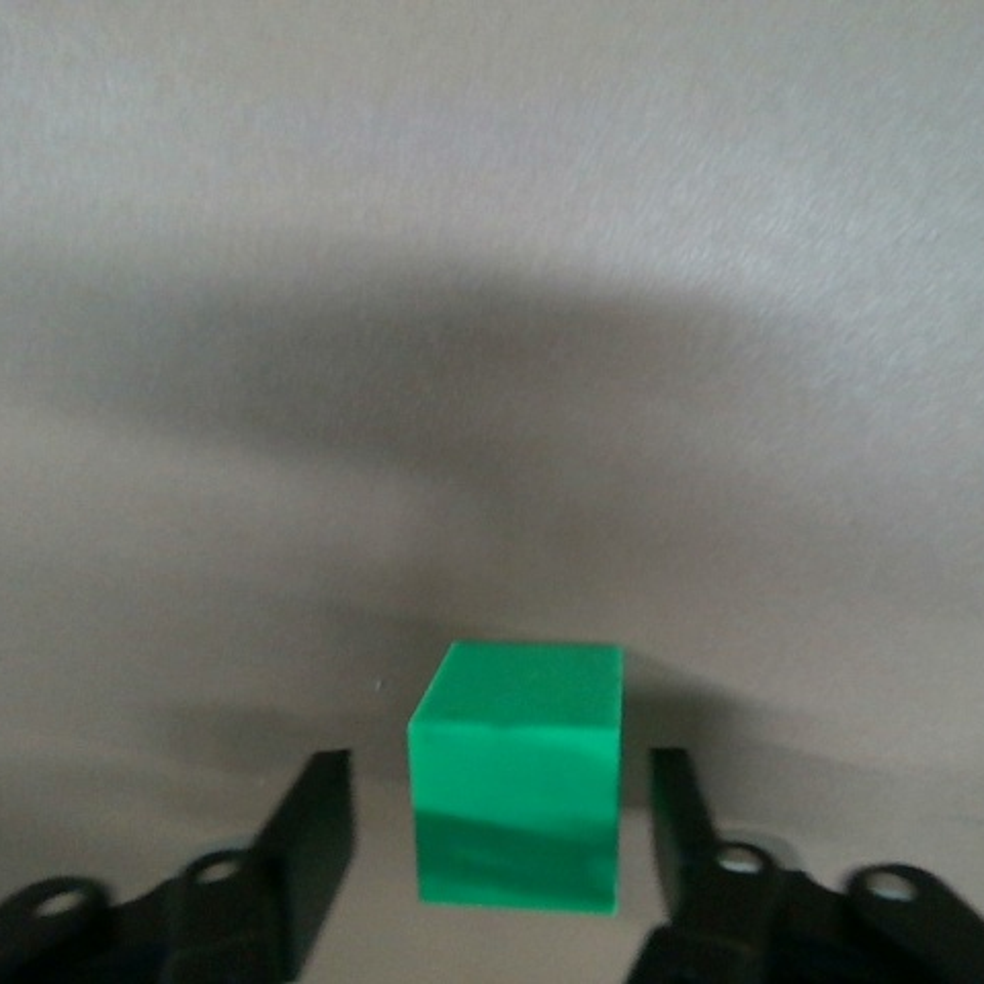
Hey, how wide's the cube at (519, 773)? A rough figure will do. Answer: The span of the cube at (519, 773) from edge to edge is 3 centimeters.
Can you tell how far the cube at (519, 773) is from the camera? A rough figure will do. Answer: Seen from the camera, the cube at (519, 773) lies at a depth of 13 centimeters.
